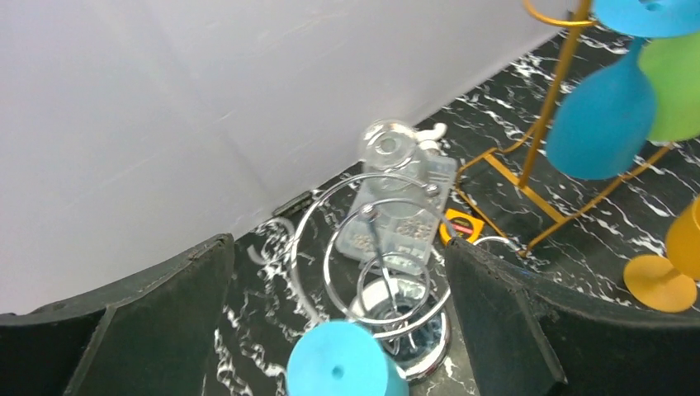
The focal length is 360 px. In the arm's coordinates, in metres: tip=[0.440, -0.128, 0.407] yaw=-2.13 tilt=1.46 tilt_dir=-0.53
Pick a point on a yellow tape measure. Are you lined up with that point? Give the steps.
Yellow tape measure: pixel (467, 226)
Where the gripper would land if it went straight down: (402, 372)
Offset right in the picture ≈ 0.114 m
Offset up in the picture ≈ 0.195 m
Picture right, in the arm's axes = (cos(yaw), sin(yaw)) = (cos(-2.13), sin(-2.13)) = (-0.531, -0.848)
Picture up, in the arm's axes = (-sin(yaw), cos(yaw)) = (0.848, -0.531)
Move = offset right · picture right + offset up · picture up = 0.114 · (-0.531, -0.848) + 0.195 · (0.848, -0.531) = (0.105, -0.200) m
Target = tip + move = (0.440, -0.128) + (0.105, -0.200) = (0.545, -0.328) m
Length of the move = √(0.105² + (-0.200)²) = 0.226 m
Lined up (within 0.02 m)? 0.226 ≥ 0.02, so no
